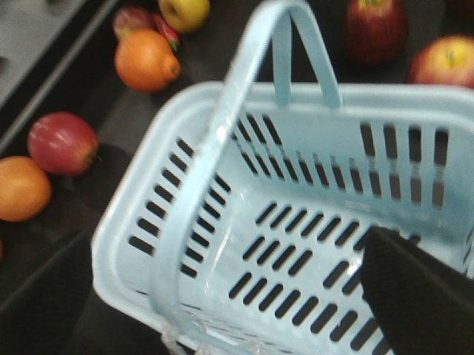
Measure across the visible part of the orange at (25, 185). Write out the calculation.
True span ≈ 9.3 cm
Edge pixels: (25, 157), (25, 219)
Apparent span = 219 − 157 = 62 px
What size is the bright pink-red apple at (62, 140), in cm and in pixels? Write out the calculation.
True span ≈ 9.4 cm
Edge pixels: (52, 173), (72, 114)
Apparent span = √((72 − 52)² + (173 − 114)²) = 62 px
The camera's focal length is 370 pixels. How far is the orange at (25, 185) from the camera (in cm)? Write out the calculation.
Depth = focal length × true span / apparent span = 370 × 9.3 / 62 = 55.5 cm
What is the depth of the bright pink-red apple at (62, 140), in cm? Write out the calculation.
Depth = focal length × true span / apparent span = 370 × 9.4 / 62 = 56.1 cm
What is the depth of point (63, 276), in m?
0.091
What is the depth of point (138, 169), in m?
0.319
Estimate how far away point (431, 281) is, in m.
0.085
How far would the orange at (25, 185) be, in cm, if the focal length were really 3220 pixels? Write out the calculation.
Depth = focal length × true span / apparent span = 3220 × 9.3 / 62 = 483.0 cm
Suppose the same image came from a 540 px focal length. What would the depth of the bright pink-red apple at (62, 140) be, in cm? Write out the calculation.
Depth = focal length × true span / apparent span = 540 × 9.4 / 62 = 81.9 cm
